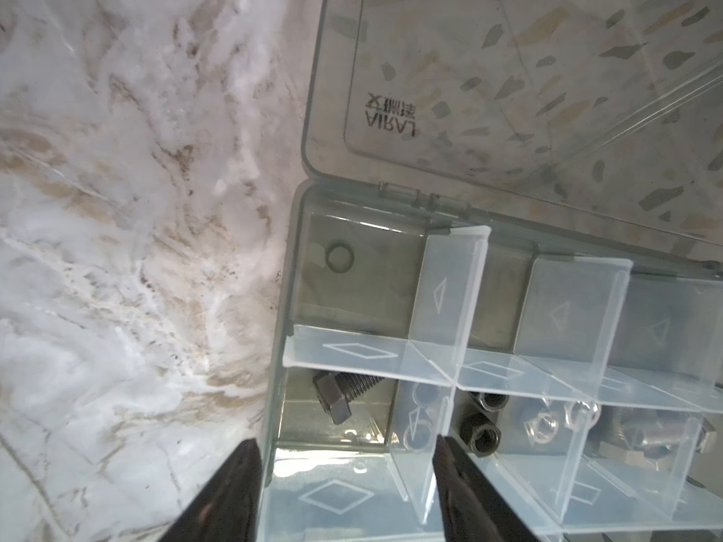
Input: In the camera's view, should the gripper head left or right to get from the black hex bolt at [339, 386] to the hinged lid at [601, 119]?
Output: right
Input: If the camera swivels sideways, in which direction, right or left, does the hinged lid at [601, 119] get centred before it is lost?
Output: right
